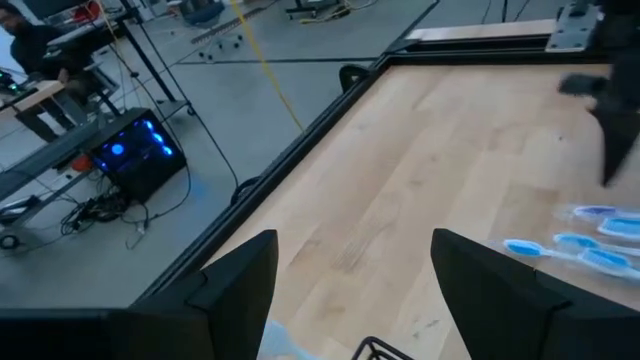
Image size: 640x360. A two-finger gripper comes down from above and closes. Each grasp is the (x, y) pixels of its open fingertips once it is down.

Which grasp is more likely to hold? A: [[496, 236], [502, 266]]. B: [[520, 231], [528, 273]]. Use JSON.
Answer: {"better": "B", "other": "slips"}

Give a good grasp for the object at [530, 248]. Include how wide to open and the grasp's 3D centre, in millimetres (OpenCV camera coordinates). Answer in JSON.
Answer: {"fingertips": [[521, 236], [527, 267]], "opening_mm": 35, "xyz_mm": [191, 65, 304]}

